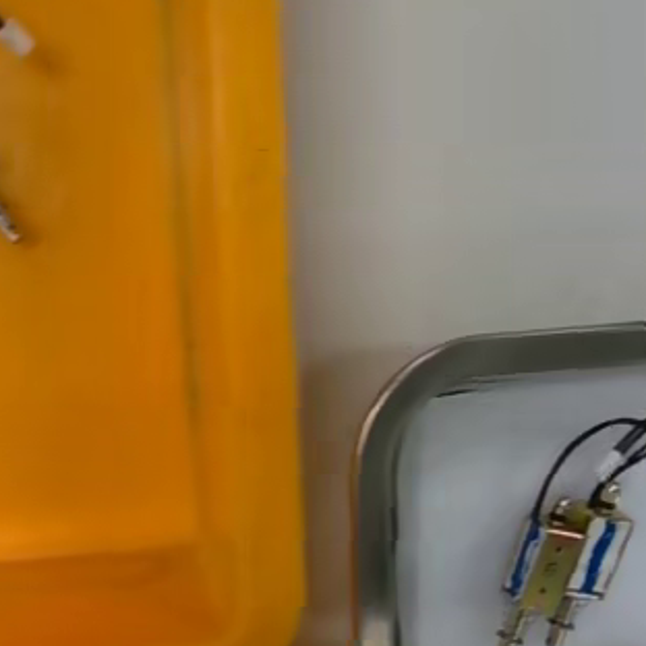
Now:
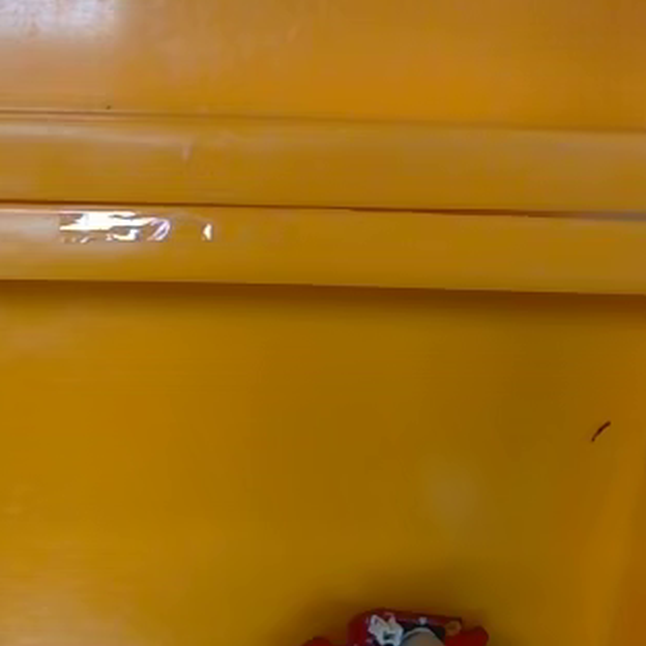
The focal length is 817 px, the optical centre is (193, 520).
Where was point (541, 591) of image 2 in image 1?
out of view
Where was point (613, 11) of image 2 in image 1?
[60, 474]
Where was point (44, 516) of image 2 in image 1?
out of view
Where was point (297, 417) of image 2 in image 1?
out of view
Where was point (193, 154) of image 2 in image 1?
out of view
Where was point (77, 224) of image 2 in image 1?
out of view
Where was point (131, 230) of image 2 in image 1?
out of view
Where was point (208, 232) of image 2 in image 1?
out of view
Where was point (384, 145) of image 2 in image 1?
out of view
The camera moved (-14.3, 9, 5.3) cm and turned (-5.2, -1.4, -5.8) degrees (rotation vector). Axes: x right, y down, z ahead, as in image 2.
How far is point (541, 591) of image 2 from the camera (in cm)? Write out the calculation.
In image 1: out of view, so can't triangulate
Estimated depth ≈ 27.4 cm
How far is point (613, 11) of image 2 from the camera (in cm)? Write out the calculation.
In image 1: (60, 474)
Lens distortion: too large to triangulate
Estimated depth ≈ 20.9 cm
